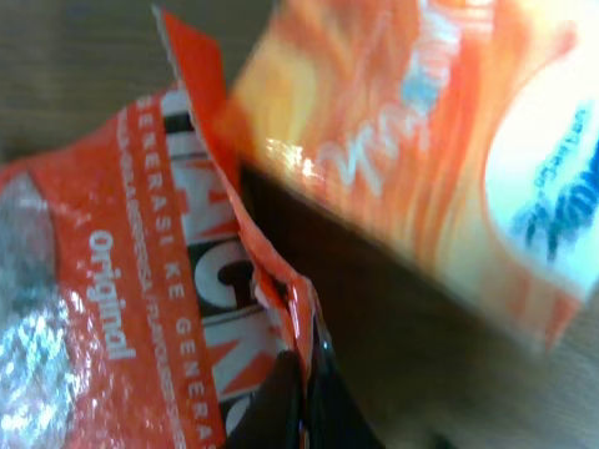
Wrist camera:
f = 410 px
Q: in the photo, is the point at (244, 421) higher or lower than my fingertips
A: lower
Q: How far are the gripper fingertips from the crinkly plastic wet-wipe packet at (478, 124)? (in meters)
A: 0.067
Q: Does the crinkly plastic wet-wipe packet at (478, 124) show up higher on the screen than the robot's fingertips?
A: yes
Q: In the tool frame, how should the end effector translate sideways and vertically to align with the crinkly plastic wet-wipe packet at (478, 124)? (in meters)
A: right by 0.037, then up by 0.055
